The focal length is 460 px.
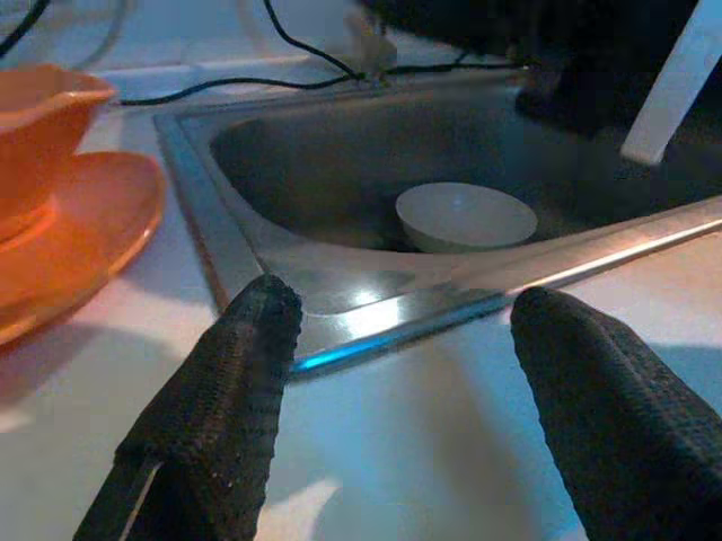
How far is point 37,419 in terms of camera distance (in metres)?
0.136

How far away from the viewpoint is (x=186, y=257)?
0.213m

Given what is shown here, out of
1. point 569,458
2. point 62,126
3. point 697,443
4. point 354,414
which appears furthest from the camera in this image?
point 62,126

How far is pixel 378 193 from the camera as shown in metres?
0.593

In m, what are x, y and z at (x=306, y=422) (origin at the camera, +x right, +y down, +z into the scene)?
(-0.017, 0.042, 0.131)

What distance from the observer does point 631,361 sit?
0.069 m

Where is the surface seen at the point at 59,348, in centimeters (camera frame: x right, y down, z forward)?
(-10.8, 2.5, 16.0)

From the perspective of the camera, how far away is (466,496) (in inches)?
4.41

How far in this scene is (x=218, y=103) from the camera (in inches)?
19.94

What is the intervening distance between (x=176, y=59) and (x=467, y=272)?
0.477 meters

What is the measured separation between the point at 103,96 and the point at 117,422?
148 mm

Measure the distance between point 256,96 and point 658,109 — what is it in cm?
50.1

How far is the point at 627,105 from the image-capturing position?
0.360ft

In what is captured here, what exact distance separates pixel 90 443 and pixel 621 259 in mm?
212

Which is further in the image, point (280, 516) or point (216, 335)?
point (280, 516)

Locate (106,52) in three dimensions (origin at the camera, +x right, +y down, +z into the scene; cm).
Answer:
(-27.2, -24.0, 47.3)

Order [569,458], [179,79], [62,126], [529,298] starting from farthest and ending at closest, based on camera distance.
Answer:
[179,79]
[62,126]
[529,298]
[569,458]

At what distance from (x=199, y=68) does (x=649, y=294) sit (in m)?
0.516

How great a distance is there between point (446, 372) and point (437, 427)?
0.071 ft

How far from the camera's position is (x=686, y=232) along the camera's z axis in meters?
0.218

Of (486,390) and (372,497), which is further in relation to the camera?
(486,390)

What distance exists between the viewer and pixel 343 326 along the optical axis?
157 mm

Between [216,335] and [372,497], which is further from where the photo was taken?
[372,497]
